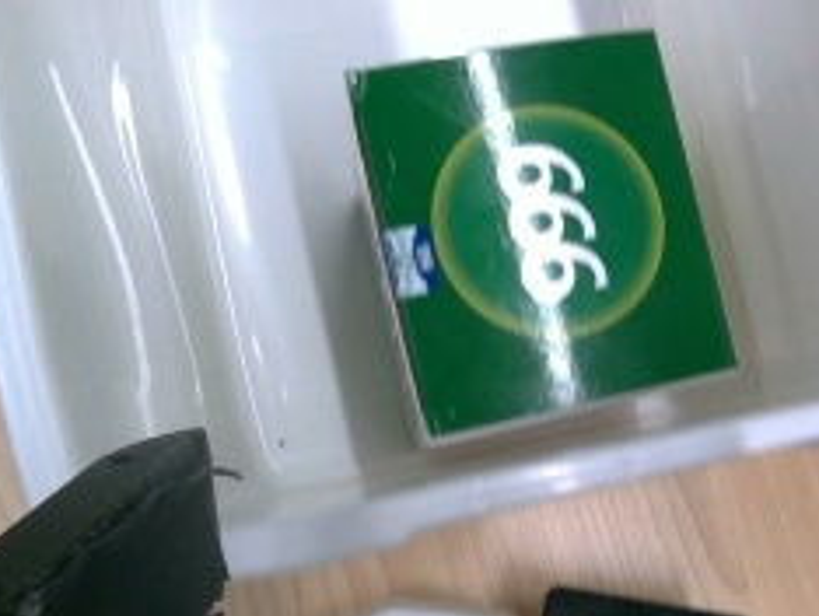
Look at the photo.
From this photo, how wide is the green box?
~7.3 cm.
Need depth of the green box from the camera.
~17.4 cm.
